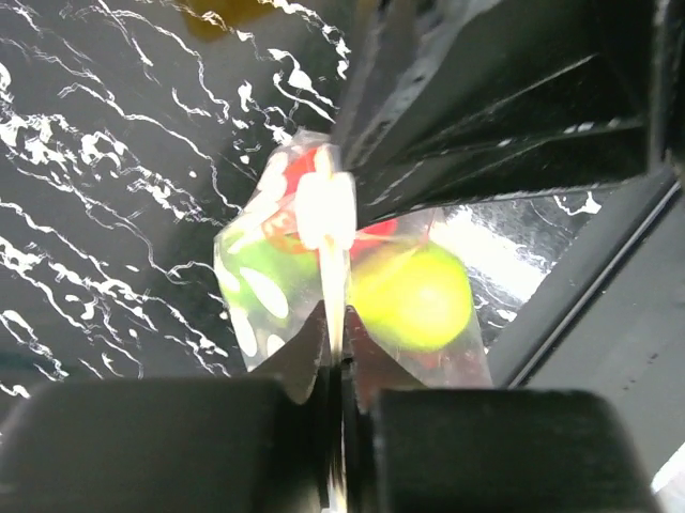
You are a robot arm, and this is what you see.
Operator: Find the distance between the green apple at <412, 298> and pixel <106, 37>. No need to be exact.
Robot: Roughly 35 cm.
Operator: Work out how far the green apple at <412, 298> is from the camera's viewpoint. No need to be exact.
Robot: Roughly 24 cm.
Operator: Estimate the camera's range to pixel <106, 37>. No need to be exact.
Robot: Roughly 36 cm.
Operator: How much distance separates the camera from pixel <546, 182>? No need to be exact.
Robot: Roughly 10 cm.
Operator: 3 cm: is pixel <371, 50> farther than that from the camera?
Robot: Yes.
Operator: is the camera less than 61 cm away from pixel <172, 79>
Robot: Yes.
